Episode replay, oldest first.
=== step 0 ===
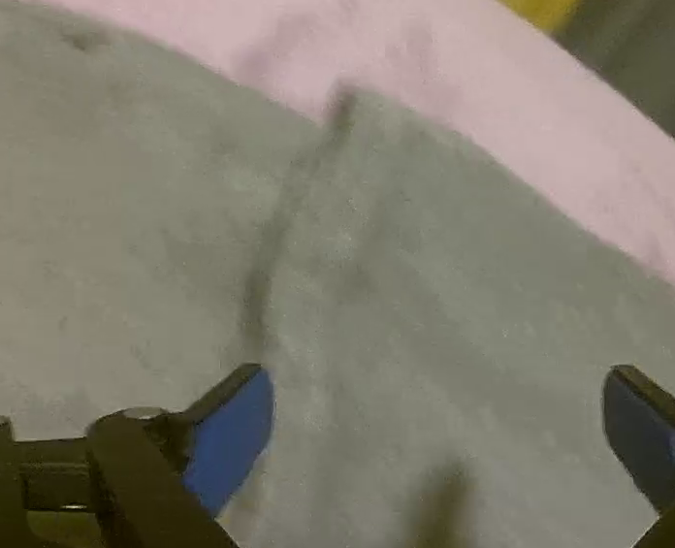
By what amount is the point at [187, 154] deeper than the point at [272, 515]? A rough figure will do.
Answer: ~6cm.
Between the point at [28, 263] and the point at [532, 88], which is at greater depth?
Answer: The point at [532, 88].
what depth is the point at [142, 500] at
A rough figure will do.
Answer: ~8cm.
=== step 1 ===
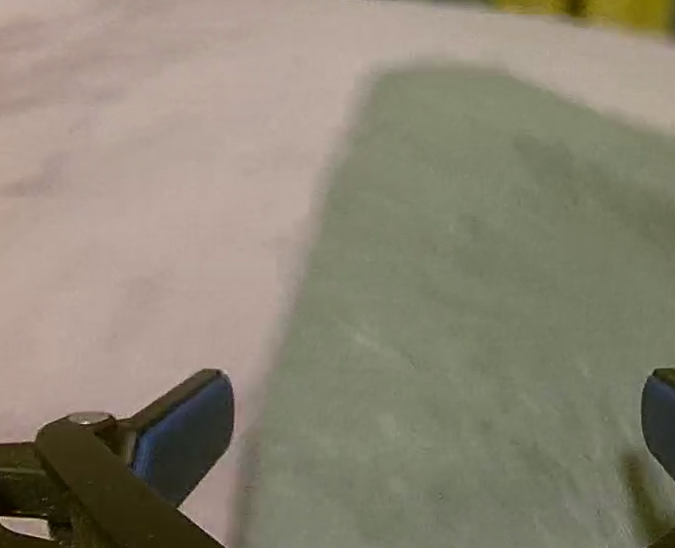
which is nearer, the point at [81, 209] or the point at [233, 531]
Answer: The point at [233, 531].
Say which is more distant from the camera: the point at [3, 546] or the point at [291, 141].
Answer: The point at [291, 141].
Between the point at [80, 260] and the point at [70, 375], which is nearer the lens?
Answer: The point at [70, 375].
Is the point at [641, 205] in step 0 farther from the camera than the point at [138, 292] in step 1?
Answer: Yes.
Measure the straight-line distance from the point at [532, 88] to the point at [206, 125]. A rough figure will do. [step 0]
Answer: ~24cm.
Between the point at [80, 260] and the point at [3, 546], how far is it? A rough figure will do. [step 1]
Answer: ~24cm.
